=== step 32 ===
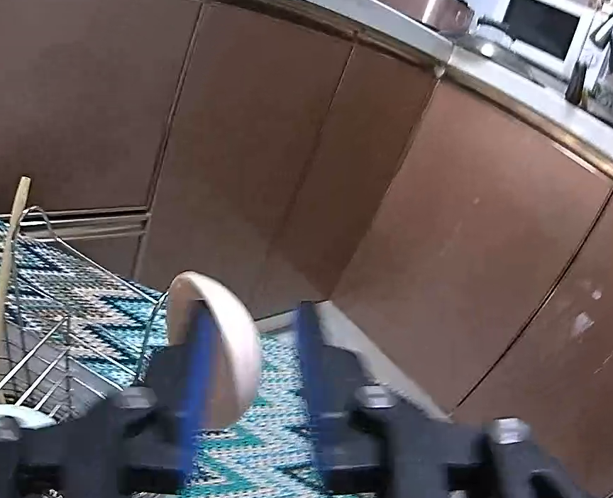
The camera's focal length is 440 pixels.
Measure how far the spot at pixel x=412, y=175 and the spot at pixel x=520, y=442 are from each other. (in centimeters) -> 92.8cm
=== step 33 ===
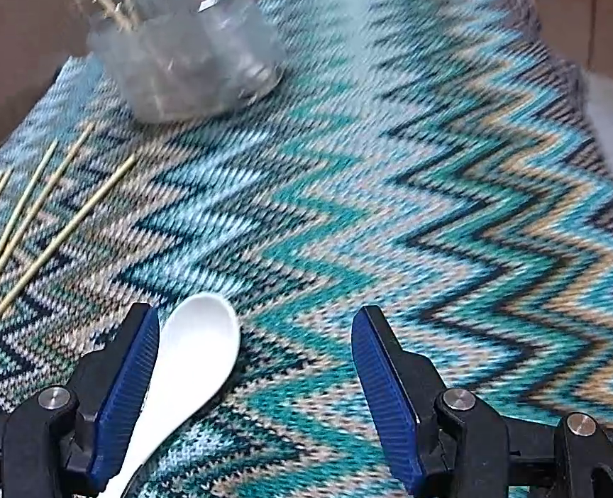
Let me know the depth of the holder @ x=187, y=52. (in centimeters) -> 28.2cm
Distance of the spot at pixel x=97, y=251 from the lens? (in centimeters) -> 26.8cm
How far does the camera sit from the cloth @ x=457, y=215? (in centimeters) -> 21.6cm
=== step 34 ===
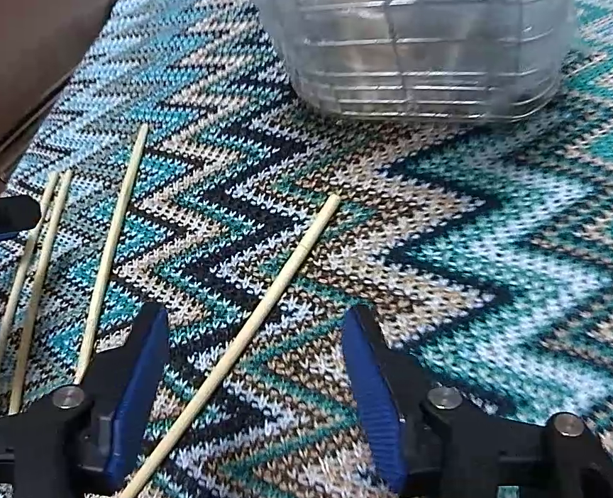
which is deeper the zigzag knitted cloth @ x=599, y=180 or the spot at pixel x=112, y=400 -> the zigzag knitted cloth @ x=599, y=180
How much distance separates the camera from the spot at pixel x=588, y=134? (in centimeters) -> 17.0cm
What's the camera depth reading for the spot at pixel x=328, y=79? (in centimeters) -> 19.0cm
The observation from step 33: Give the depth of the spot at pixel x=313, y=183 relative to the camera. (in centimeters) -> 25.5cm
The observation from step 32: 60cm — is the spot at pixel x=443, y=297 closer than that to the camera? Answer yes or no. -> no
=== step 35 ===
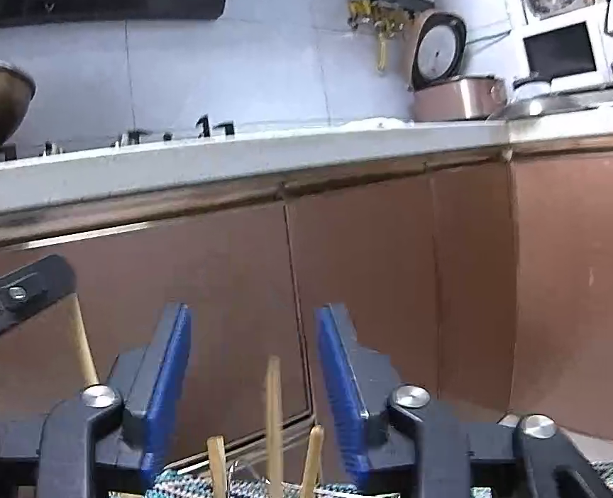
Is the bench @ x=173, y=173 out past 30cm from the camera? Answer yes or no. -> yes
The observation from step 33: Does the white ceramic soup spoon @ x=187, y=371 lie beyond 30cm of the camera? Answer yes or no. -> no
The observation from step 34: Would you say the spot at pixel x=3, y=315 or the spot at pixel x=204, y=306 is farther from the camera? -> the spot at pixel x=3, y=315
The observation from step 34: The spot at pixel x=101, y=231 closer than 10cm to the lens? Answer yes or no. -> no
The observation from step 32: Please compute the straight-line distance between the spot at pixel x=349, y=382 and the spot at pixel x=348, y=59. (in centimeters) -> 66.3cm
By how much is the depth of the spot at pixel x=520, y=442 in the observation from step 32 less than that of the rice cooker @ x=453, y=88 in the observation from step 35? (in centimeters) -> 116.7cm
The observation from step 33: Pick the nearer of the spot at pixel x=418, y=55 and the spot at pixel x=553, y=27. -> the spot at pixel x=418, y=55
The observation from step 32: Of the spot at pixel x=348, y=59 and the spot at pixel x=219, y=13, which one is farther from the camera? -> the spot at pixel x=348, y=59
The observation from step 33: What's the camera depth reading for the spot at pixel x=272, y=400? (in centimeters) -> 17.9cm
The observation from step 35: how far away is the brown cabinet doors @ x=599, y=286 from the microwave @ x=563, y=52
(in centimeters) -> 80.3cm
